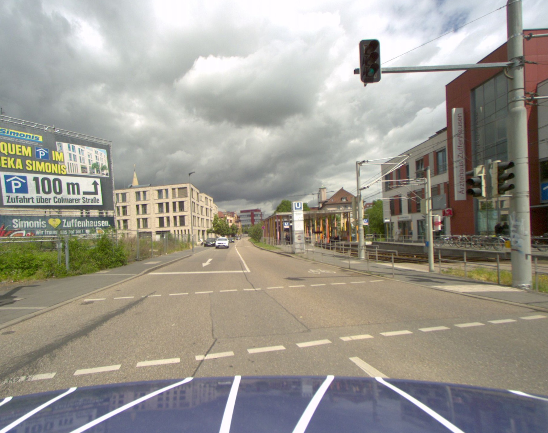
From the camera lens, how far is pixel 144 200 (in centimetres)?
6394

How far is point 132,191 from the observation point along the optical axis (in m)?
64.3

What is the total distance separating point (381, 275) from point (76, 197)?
1565cm

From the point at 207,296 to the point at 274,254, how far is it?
55.0 ft

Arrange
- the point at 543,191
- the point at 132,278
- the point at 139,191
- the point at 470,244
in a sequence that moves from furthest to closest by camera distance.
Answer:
the point at 139,191 → the point at 543,191 → the point at 470,244 → the point at 132,278

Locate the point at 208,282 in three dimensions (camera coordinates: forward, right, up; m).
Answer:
(9.71, -2.46, -2.43)

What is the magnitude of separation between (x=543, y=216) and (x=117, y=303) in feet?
98.7

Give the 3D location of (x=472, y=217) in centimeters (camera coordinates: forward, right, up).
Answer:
(2906, 1848, -31)

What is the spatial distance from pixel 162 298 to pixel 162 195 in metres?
62.1

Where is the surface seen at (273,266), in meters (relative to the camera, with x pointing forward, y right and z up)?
(14.57, -0.13, -2.70)

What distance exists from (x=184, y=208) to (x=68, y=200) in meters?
50.9

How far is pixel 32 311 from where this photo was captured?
5.60 meters

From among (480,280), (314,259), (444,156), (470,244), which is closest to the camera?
(480,280)

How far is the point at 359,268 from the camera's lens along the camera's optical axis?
13547mm

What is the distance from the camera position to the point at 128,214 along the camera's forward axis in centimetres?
6406

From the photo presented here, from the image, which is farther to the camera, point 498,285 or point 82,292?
point 498,285

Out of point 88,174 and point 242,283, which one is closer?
point 242,283

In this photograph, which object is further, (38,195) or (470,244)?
(470,244)

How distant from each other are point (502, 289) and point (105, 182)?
1833 centimetres

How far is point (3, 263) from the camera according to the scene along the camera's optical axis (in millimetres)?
10011

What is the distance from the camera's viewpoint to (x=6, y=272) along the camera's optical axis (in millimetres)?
9761

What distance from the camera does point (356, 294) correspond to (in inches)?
309

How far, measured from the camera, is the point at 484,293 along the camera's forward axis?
7.83 meters
